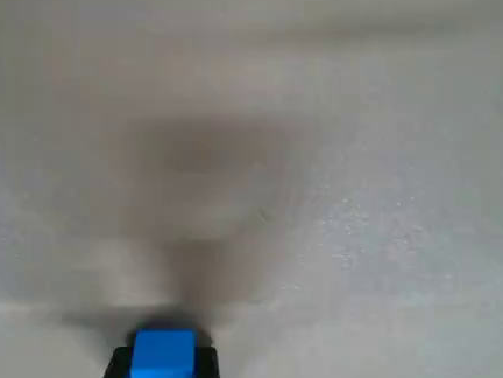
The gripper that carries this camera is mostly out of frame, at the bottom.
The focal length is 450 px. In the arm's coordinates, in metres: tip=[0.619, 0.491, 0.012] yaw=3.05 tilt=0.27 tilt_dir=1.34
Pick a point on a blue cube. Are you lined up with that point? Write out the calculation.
Blue cube: pixel (164, 377)
Going straight down, the gripper lands at: (168, 366)
Gap right in the picture ≈ 0.001 m
Gap up in the picture ≈ 0.014 m (as if seen from straight overhead; perspective puts the point's pixel below the landing spot)
Picture right, in the arm's axes = (cos(yaw), sin(yaw)) = (cos(3.05), sin(3.05)) = (-0.996, 0.091)
Picture up, in the arm's axes = (-sin(yaw), cos(yaw)) = (-0.091, -0.996)
Move = gap right × picture right + gap up × picture up = 0.001 × (-0.996, 0.091) + 0.014 × (-0.091, -0.996) = (-0.002, -0.014) m
New position = tip + move = (0.619, 0.491) + (-0.002, -0.014) = (0.617, 0.477) m
Distance to move = √((-0.002)² + (-0.014)²) = 0.014 m
Lined up (within 0.02 m)? 0.014 < 0.02, so yes
